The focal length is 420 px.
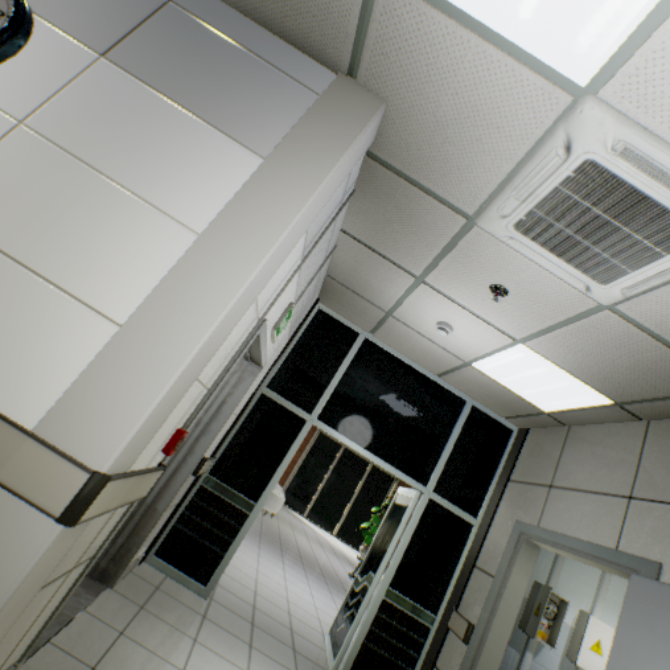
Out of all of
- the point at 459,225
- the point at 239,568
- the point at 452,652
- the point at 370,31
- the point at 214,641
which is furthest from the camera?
the point at 239,568

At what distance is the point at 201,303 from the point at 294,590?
622 cm

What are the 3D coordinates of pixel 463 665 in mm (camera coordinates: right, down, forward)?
(1180, 2999, 3943)

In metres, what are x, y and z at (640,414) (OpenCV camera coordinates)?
(2.57, 0.66, 3.46)

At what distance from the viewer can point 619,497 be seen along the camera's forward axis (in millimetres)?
3338

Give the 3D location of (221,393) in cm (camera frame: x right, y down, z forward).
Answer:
(-104, 53, 402)

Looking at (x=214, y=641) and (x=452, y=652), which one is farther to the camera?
(x=452, y=652)

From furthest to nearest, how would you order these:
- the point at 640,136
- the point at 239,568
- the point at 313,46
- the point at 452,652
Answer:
the point at 239,568 → the point at 452,652 → the point at 313,46 → the point at 640,136

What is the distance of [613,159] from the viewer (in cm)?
171

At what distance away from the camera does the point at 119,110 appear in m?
1.97

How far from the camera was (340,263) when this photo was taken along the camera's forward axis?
13.5 feet

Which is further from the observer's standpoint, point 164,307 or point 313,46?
point 313,46

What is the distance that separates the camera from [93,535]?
2.09m

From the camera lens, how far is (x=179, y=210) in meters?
1.89

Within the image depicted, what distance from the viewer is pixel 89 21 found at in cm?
206

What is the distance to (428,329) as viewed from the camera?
4.29 meters

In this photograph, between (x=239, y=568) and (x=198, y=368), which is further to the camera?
(x=239, y=568)

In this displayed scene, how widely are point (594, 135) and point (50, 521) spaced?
252 cm

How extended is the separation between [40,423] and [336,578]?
363 inches

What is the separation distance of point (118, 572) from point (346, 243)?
3.29m

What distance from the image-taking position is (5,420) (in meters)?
1.55

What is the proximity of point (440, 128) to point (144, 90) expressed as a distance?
1.47 m

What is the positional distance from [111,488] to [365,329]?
152 inches
